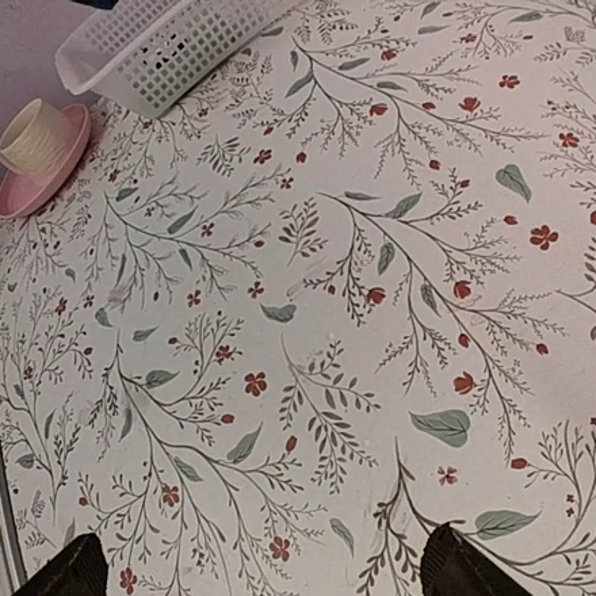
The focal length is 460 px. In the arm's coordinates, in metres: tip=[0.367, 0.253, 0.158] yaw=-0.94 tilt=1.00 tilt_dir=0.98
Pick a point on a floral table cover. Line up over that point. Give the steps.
Floral table cover: pixel (347, 305)
Spot straight below the gripper: (402, 538)
Error right in the picture ≈ -0.018 m
Error up in the picture ≈ 0.141 m
Picture right, in the arm's axes = (cos(yaw), sin(yaw)) = (cos(-0.94), sin(-0.94)) = (0.590, -0.808)
Picture up, in the arm's axes = (-sin(yaw), cos(yaw)) = (0.808, 0.590)
Move = error right * picture right + error up * picture up = -0.018 * (0.590, -0.808) + 0.141 * (0.808, 0.590) = (0.103, 0.098) m
Goal = tip + move = (0.367, 0.253) + (0.103, 0.098) = (0.470, 0.351) m
Length of the move = sqrt(0.103^2 + 0.098^2) = 0.142 m
Lined up before moving (within 0.02 m)? 0.142 >= 0.02, so no
